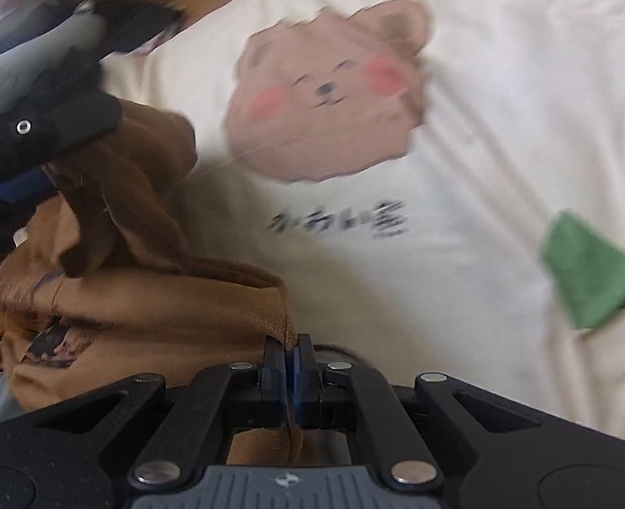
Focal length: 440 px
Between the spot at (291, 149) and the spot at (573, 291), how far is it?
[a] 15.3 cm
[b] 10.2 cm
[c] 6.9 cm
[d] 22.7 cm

d

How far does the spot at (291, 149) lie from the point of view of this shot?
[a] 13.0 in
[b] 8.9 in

a

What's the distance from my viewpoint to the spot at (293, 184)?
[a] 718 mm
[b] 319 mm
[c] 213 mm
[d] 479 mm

b

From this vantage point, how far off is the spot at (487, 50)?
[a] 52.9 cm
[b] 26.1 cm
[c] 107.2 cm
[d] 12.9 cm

b

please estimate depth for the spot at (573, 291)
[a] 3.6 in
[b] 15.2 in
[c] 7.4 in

c

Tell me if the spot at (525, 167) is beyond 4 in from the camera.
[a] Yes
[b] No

a

